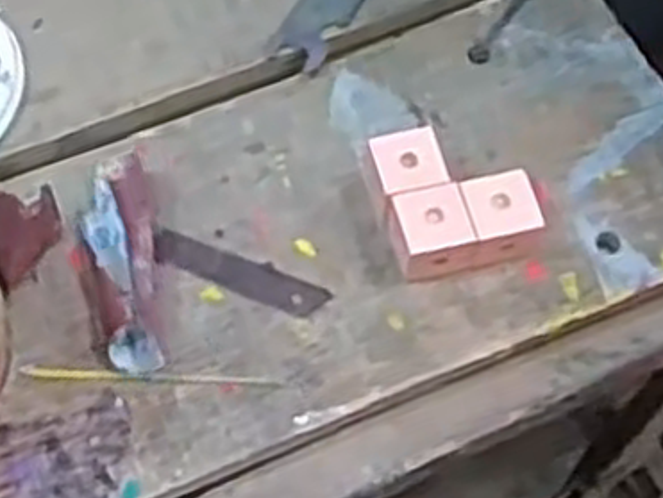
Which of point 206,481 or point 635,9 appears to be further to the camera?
point 635,9

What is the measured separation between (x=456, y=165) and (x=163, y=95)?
0.15 meters

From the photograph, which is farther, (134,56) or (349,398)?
(134,56)

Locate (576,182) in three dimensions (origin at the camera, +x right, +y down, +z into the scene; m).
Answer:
(0.118, -0.032, 0.607)

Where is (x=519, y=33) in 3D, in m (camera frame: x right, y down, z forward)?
(0.097, -0.112, 0.648)

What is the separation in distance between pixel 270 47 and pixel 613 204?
0.617 ft

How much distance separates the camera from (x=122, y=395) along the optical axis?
550mm

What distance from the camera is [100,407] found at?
21.56 inches

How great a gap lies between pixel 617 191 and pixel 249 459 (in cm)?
22.0

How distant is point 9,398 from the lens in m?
0.55

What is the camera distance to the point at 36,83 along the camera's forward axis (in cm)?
61.8

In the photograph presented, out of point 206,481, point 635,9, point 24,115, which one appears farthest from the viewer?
point 635,9

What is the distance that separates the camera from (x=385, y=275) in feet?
1.91

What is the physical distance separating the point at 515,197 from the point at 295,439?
147mm

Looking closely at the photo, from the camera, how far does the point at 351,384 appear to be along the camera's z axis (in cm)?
55.7

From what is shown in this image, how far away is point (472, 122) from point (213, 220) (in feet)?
0.45

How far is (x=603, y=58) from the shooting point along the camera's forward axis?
2.118 feet

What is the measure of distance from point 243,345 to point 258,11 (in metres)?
0.19

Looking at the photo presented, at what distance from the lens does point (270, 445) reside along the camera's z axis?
547mm

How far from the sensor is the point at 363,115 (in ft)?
2.03

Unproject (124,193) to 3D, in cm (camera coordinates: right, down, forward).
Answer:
(-9.4, -2.5, 56.4)

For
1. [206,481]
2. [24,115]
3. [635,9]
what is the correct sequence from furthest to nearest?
1. [635,9]
2. [24,115]
3. [206,481]

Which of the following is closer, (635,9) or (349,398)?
(349,398)
